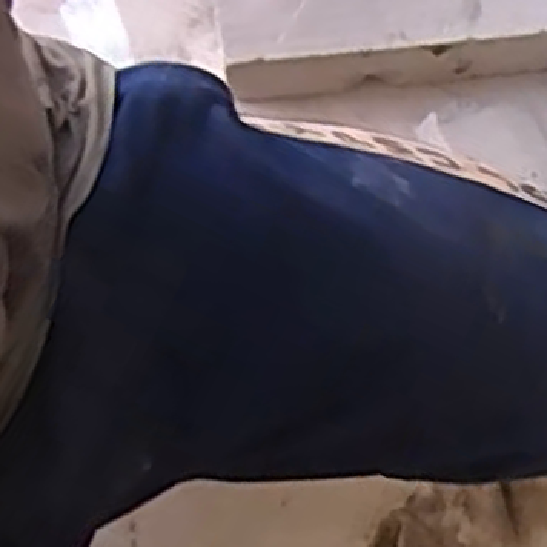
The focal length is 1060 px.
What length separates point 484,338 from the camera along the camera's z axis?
0.58 meters

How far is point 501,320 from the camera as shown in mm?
574

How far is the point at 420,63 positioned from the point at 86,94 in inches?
14.57

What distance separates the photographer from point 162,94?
22.56 inches

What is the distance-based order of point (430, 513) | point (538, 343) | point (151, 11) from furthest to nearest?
1. point (151, 11)
2. point (430, 513)
3. point (538, 343)

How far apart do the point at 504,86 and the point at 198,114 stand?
1.368 ft

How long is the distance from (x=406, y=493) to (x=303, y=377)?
249 millimetres

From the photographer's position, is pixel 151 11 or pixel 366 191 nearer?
pixel 366 191

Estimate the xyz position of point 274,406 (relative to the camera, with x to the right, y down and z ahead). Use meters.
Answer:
(0.001, 0.073, 0.597)

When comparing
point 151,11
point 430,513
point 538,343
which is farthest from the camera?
point 151,11

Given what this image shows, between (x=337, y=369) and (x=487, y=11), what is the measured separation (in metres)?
0.41

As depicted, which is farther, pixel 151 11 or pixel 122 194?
pixel 151 11

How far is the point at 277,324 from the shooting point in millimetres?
595

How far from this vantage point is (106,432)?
23.24 inches

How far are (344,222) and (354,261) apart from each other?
0.02 meters

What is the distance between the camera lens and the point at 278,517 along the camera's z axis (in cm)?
82.1

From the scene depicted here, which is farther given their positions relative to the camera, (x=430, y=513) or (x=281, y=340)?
(x=430, y=513)

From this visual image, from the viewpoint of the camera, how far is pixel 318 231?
58.2 centimetres

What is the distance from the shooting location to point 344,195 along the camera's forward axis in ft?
1.90

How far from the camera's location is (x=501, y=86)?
909 millimetres

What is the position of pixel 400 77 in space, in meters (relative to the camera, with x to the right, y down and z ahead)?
(0.111, -0.173, 0.920)

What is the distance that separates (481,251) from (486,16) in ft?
1.16

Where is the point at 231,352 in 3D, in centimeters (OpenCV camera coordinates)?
(-2.3, 4.3, 59.7)
